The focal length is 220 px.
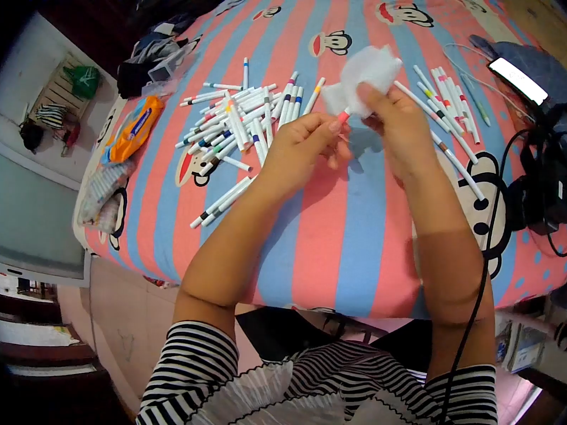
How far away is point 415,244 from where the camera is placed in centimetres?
24.4

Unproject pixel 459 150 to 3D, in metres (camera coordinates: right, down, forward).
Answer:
(0.262, -0.094, 0.239)

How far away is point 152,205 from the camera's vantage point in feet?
1.263

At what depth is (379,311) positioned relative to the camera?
268 millimetres

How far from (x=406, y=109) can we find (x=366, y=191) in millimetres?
123

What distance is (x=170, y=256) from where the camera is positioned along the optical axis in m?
0.366

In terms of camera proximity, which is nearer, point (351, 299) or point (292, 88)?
point (351, 299)

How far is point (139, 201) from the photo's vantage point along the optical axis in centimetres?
40.4

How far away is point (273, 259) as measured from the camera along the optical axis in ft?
0.999

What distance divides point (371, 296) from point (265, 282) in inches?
6.02

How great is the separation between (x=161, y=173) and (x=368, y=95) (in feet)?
1.312

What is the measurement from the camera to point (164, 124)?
1.470ft

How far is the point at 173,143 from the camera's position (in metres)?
0.412

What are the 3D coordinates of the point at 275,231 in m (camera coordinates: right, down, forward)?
(-0.011, 0.026, 0.302)

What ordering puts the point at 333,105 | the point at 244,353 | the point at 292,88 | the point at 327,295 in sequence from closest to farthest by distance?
1. the point at 333,105
2. the point at 327,295
3. the point at 292,88
4. the point at 244,353

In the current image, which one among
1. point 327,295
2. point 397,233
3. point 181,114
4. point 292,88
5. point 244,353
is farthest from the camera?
point 244,353

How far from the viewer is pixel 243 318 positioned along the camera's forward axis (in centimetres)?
50.9

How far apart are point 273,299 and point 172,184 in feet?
0.924

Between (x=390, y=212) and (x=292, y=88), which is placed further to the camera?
(x=292, y=88)

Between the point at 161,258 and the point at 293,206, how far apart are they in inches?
11.05

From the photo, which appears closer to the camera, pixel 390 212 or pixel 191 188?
pixel 390 212

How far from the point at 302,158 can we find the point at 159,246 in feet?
1.057

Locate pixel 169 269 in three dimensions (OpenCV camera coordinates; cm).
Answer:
(-22.0, 10.9, 37.1)
